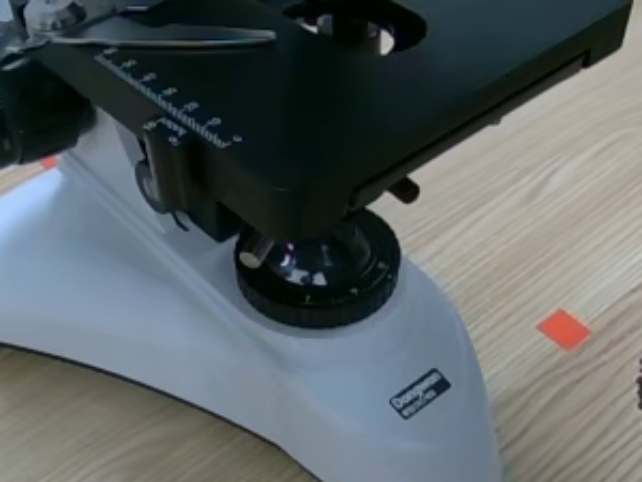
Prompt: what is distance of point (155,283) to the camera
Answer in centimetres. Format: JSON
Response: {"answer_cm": 35.9}

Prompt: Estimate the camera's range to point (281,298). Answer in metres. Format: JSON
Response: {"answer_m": 0.315}

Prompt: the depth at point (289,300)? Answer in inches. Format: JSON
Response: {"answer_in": 12.4}

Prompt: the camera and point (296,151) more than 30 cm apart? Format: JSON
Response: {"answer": false}

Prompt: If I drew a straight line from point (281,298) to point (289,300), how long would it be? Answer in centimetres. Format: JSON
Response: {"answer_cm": 0.3}

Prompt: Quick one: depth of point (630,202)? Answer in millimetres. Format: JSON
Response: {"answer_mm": 487}

